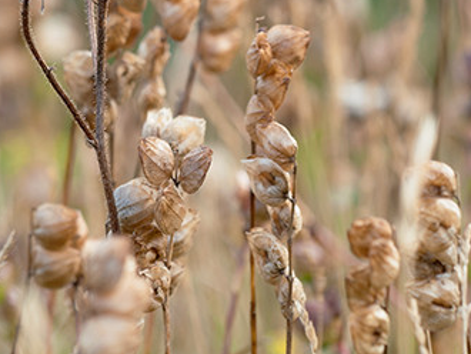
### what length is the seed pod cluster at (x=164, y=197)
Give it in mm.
Looks like 39 millimeters.

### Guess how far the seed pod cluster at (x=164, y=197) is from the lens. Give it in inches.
Depth: 12.3 inches.

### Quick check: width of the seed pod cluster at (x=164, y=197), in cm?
It measures about 1.8 centimeters.

